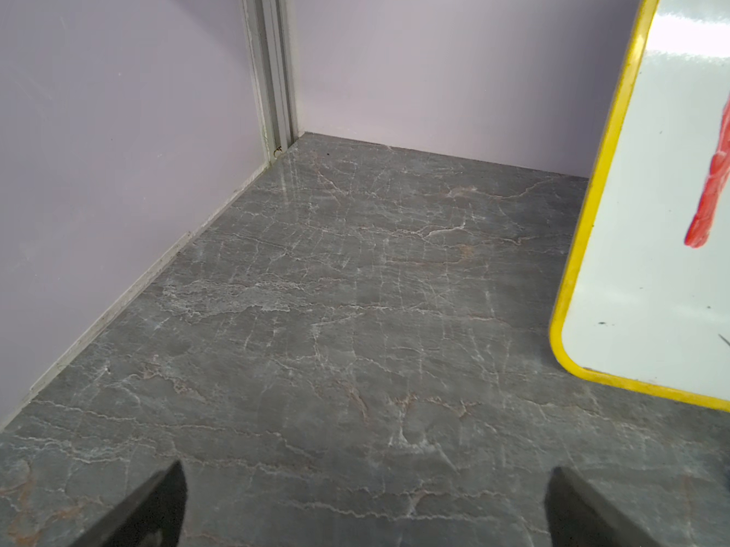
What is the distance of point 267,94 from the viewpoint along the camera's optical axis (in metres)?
0.424

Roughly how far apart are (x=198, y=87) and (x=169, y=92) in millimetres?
35

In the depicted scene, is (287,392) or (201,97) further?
(201,97)

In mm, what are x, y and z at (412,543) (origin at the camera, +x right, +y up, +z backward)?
(21, -113, -162)

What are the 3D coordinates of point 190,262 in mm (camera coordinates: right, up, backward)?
(-142, 8, -293)

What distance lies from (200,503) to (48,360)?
6.31 inches

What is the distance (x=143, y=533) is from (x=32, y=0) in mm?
282

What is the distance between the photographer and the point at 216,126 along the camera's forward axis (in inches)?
14.52

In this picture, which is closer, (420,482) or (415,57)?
(420,482)

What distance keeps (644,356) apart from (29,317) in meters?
0.365

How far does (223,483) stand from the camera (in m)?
0.177

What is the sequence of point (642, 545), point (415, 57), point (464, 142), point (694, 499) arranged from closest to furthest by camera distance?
point (642, 545) → point (694, 499) → point (415, 57) → point (464, 142)

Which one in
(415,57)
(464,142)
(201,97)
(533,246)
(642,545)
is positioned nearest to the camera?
(642,545)

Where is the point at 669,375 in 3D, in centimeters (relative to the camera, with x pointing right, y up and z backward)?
(15.8, -5.0, -19.5)

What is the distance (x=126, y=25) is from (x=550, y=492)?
0.360m

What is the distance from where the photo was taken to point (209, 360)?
227 mm

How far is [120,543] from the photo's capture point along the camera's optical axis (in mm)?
69

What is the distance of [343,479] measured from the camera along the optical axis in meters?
0.180

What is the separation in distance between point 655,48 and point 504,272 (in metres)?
0.154

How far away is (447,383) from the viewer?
219 millimetres

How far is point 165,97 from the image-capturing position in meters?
0.308

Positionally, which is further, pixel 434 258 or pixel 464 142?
pixel 464 142

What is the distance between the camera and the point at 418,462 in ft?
0.614
